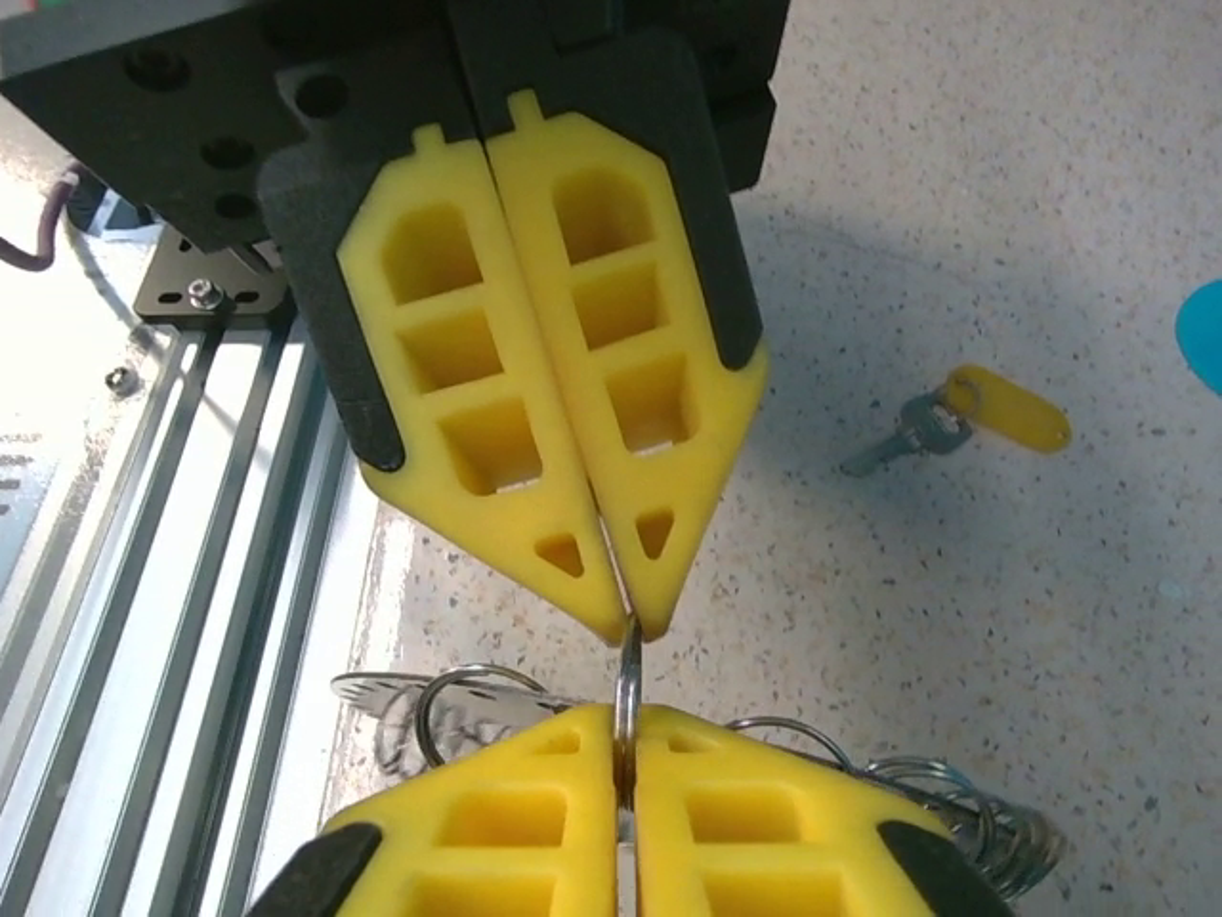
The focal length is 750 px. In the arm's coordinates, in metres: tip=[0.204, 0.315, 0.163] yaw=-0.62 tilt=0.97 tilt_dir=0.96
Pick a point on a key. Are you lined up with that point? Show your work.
Key: pixel (978, 413)
Where the gripper would land, going straight down: (634, 825)
Offset right in the picture ≈ 0.135 m
Offset up in the picture ≈ 0.141 m
Picture right, in the arm's axes = (cos(yaw), sin(yaw)) = (cos(-0.62), sin(-0.62)) = (0.814, -0.581)
Picture up, in the arm's axes = (-sin(yaw), cos(yaw)) = (0.581, 0.814)
Move = offset right × picture right + offset up × picture up = 0.135 × (0.814, -0.581) + 0.141 × (0.581, 0.814) = (0.192, 0.036) m
Goal = tip + move = (0.204, 0.315) + (0.192, 0.036) = (0.396, 0.351) m
Distance to move = √(0.192² + 0.036²) = 0.195 m
Lined up (within 0.02 m)? 0.195 ≥ 0.02, so no
